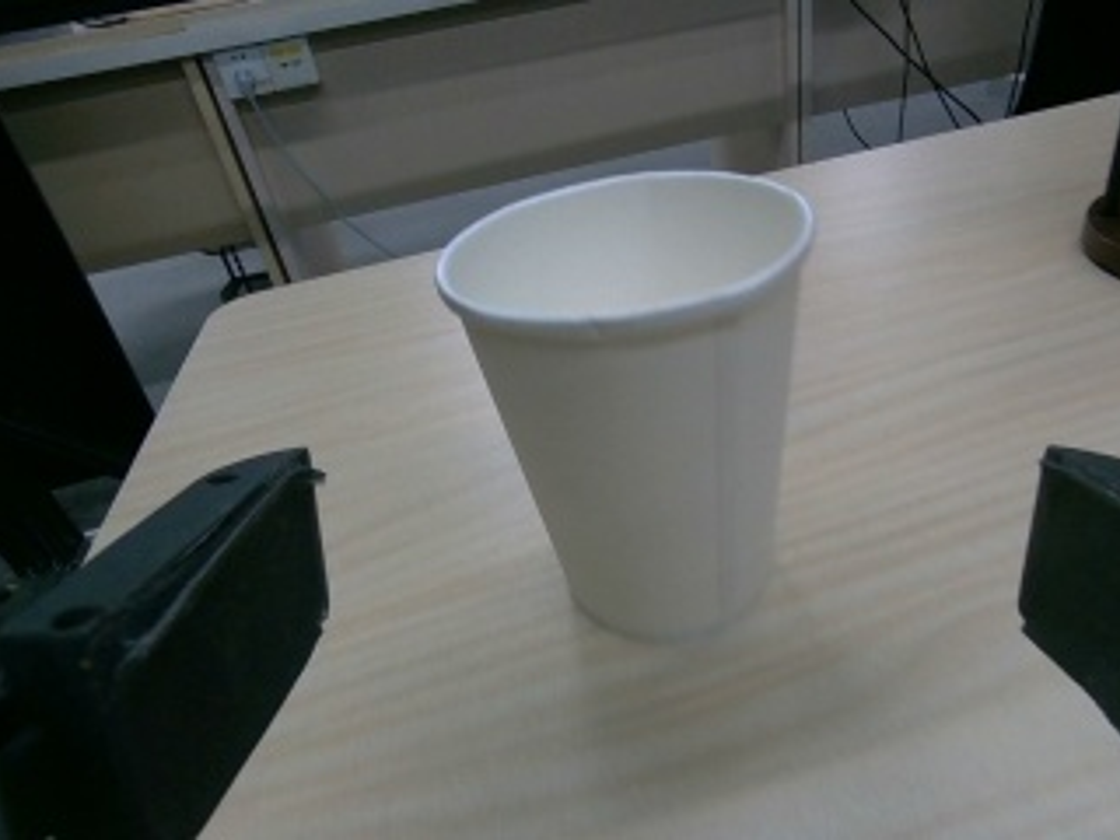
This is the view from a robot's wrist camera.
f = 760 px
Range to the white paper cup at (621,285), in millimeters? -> About 194mm.
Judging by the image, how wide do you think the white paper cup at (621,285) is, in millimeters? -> About 60mm.
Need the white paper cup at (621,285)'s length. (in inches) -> About 4.1in.
